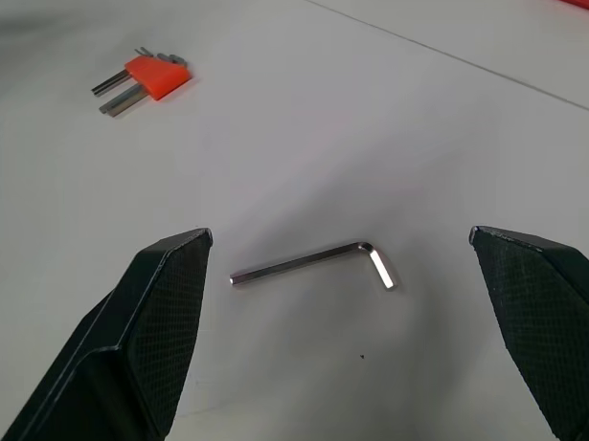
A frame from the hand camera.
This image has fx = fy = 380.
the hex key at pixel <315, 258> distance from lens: 16.8 cm
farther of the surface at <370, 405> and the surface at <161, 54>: the surface at <161, 54>
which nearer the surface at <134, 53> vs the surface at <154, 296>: the surface at <154, 296>
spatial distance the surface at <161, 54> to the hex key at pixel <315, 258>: 20.2 cm
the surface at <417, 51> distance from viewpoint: 26.3 cm
